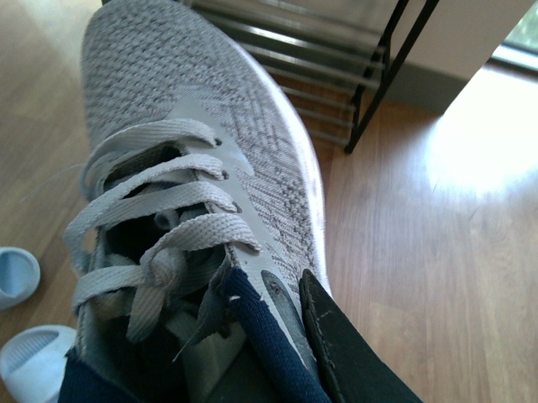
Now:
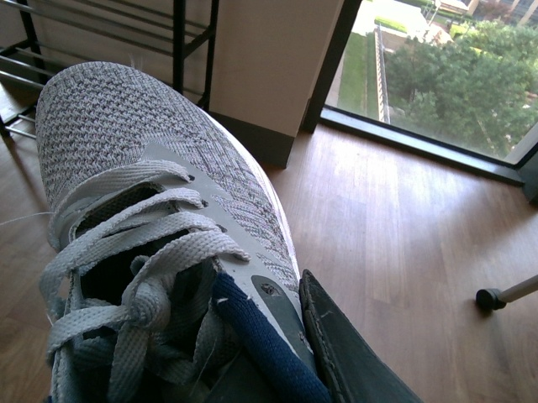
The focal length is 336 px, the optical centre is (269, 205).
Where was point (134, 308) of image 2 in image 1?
on the gripper
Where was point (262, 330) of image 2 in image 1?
on the gripper
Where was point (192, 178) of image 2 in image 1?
moved
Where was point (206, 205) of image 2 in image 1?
moved
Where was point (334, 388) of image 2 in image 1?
on the gripper
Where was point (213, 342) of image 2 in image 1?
on the gripper
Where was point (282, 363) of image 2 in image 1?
on the gripper
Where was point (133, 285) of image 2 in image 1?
on the gripper
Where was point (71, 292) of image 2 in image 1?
on the gripper
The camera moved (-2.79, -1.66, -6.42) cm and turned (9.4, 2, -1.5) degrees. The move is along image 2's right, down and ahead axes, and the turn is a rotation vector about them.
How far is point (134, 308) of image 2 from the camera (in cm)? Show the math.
Match in image 1: it moves with the camera, so can't triangulate
Estimated depth ≈ 8.0 cm
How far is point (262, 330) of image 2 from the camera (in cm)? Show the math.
Match in image 1: it moves with the camera, so can't triangulate
Estimated depth ≈ 6.8 cm
